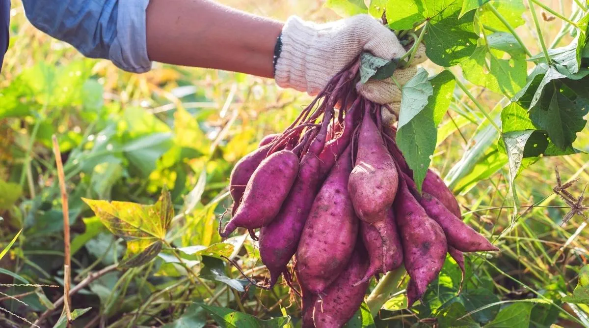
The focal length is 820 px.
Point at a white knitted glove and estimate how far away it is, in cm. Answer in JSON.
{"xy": [330, 49], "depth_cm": 106.9}
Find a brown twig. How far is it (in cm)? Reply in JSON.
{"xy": [66, 228], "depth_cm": 109.7}
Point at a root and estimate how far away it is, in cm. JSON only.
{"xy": [245, 275], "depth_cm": 95.8}
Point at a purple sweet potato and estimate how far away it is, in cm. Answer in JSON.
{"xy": [292, 212], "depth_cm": 93.1}
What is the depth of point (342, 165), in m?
0.95
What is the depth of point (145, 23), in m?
1.12
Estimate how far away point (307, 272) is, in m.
0.90
